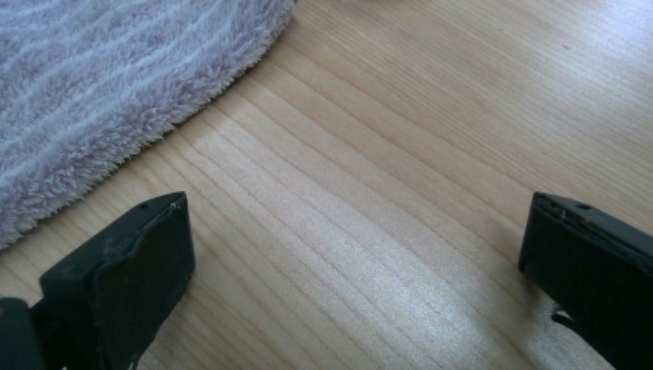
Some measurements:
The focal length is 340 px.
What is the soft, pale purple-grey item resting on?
It is resting on a flat, light brown surface with a wood grain.
How far is the towel near column 116, row 85 from me, looking through this camera (mm)?
111 millimeters
depth from camera for pixel column 65, row 116
(in mm)
106 millimeters
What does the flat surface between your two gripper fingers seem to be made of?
It seems to be made of wood, or something with a wood-grain finish.
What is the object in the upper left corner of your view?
It is a fluffy, pale greyish-purple towel or similar piece of cloth.
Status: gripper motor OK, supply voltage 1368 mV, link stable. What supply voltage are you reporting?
My reported supply voltage is 1368 mV.
Depth of pixel column 103, row 273 from the viewer (mm)?
54 millimeters
